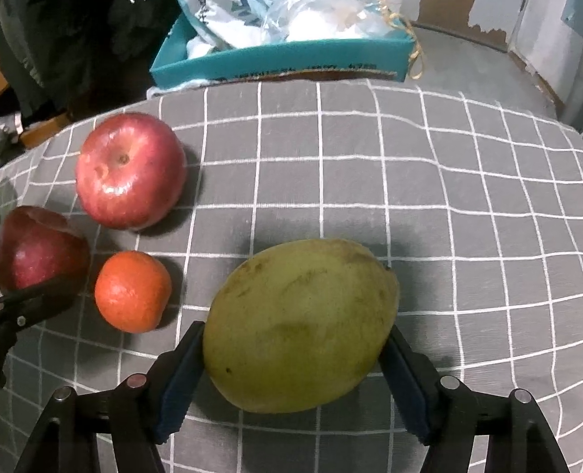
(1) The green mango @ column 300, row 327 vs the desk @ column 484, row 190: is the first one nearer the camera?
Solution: Yes.
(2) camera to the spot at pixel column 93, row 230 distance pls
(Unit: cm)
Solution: 17.1 cm.
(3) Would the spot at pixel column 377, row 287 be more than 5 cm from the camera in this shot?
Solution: Yes.
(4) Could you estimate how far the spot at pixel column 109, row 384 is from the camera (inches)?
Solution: 5.0 in.
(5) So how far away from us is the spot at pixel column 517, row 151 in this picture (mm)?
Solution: 160 mm.
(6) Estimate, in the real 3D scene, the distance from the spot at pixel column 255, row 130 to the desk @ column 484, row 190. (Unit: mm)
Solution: 165 mm.
